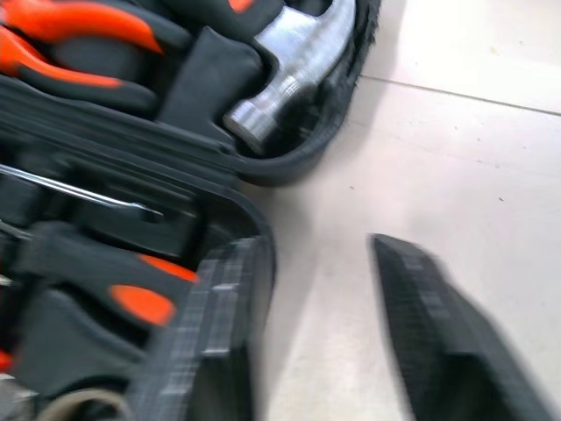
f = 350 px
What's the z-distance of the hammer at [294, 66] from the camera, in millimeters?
about 143 millimeters

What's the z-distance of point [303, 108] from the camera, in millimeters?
about 144 millimeters

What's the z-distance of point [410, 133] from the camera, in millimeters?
about 140 millimeters

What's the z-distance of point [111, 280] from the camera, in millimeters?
about 131 millimeters

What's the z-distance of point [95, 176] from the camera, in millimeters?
about 142 millimeters

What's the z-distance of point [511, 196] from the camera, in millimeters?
about 132 millimeters

